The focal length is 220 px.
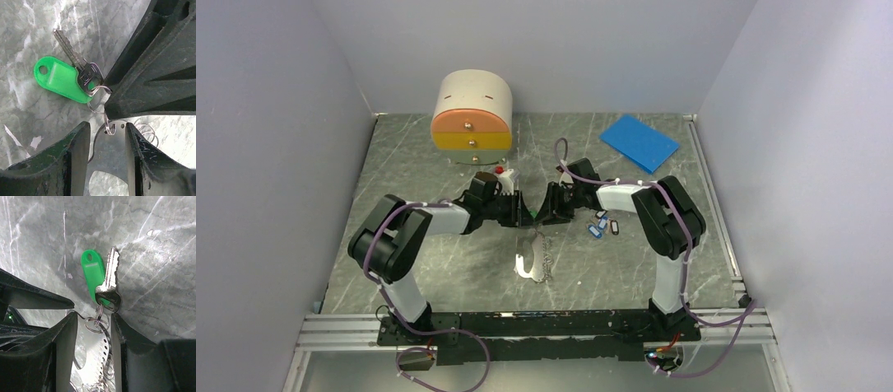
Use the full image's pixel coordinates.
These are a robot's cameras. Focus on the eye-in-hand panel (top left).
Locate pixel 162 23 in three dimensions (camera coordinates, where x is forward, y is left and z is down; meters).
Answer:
(0.141, -0.042, -0.049)

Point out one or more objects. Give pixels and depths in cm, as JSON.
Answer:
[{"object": "keys", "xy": [62, 81], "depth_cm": 15.2}]

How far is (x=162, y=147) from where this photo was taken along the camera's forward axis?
23.1 cm

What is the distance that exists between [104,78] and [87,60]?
0.020 m

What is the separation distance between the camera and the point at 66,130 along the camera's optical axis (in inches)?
6.41

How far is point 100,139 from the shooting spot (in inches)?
7.14

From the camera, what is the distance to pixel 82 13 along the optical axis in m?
0.162

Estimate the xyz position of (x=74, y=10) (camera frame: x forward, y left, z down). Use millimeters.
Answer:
(158, 17, -62)

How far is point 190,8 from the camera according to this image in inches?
3.84

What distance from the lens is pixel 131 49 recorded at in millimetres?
154

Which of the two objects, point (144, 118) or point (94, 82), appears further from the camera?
point (144, 118)

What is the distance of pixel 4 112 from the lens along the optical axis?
0.137m

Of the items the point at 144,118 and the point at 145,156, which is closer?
the point at 145,156

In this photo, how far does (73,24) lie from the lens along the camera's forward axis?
6.25 inches

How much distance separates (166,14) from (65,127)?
104 mm

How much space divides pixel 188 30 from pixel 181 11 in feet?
0.046

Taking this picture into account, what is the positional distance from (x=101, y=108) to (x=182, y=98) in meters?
0.067

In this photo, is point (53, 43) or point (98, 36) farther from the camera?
point (98, 36)
